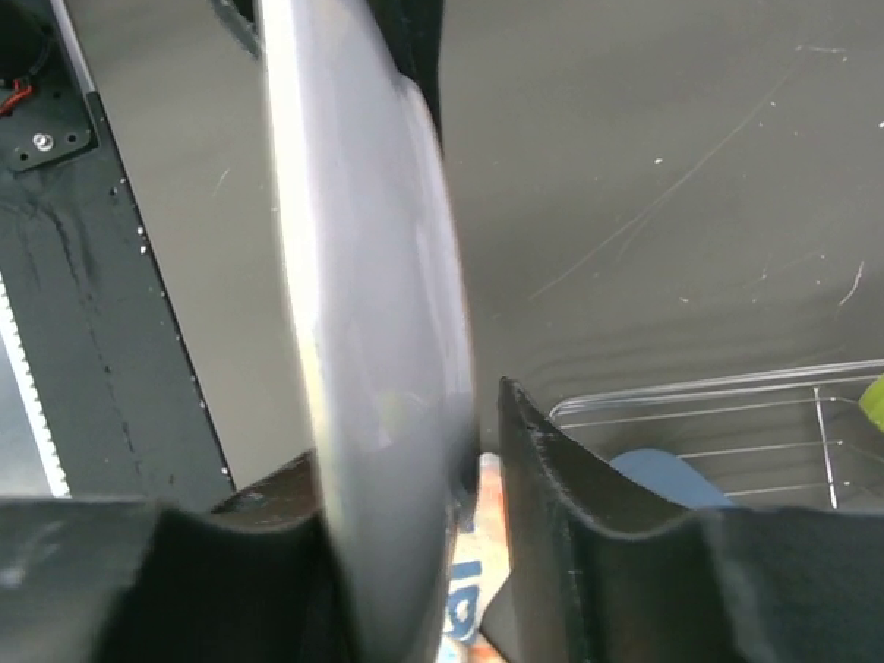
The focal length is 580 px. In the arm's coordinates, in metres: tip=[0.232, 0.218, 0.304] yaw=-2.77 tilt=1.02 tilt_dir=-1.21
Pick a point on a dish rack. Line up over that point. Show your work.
Dish rack: pixel (779, 436)
Spot straight below the gripper: (450, 398)
Offset right in the image ≈ 0.249 m
Offset up in the image ≈ -0.027 m
Image right, in the arm's axes = (cos(yaw), sin(yaw)) = (cos(-2.77), sin(-2.77)) = (-0.932, -0.363)
Image up, in the arm's axes = (-sin(yaw), cos(yaw)) = (0.363, -0.932)
Move = offset right * image right + offset up * image up = 0.249 * (-0.932, -0.363) + (-0.027) * (0.363, -0.932) = (-0.242, -0.065) m
Goal = tip + move = (0.232, 0.218) + (-0.242, -0.065) = (-0.010, 0.153) m
Length of the move = sqrt((-0.242)^2 + (-0.065)^2) = 0.251 m
Lined up before the move (within 0.02 m)? 0.251 >= 0.02, so no
